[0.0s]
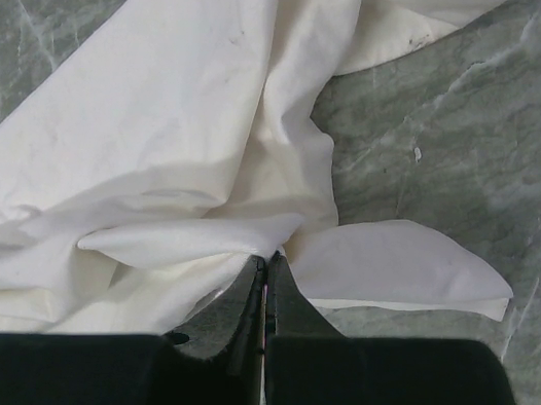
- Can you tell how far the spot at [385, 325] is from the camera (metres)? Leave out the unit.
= 0.262
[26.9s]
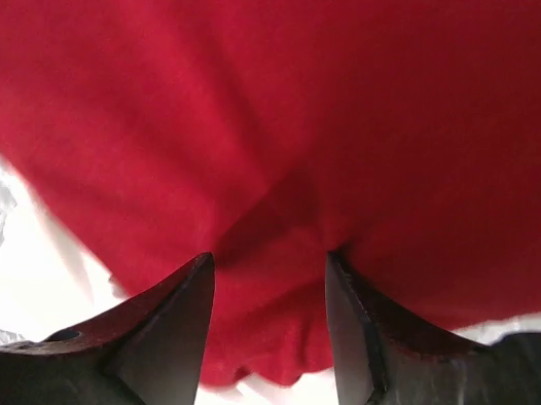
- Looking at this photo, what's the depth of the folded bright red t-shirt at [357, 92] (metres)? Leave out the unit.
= 0.117
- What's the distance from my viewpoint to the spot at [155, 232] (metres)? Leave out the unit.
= 0.170
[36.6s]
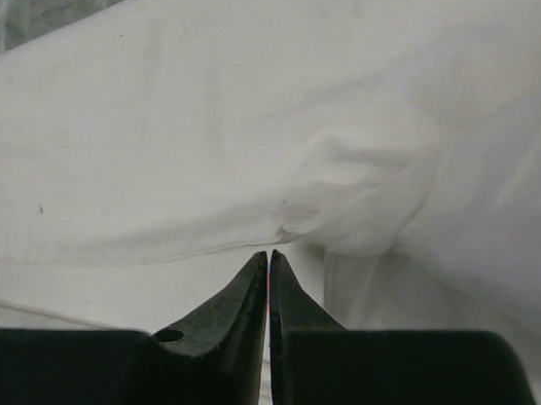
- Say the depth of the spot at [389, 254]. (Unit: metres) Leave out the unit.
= 0.133
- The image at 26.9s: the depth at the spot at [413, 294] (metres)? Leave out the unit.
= 0.139
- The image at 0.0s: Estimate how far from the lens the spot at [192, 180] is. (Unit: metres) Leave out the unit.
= 0.255
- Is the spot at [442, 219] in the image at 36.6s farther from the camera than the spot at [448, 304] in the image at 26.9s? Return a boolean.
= False
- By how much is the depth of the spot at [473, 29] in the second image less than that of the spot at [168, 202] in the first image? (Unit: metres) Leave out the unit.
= 0.163
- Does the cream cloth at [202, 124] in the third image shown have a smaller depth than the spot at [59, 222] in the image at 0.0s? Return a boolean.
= True
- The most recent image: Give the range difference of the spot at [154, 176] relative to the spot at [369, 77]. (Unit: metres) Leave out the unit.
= 0.055
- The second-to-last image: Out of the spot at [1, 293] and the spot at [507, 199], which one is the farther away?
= spot at [1, 293]
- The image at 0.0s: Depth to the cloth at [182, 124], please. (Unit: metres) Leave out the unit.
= 0.255
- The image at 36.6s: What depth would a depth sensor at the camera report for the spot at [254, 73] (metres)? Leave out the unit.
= 0.152
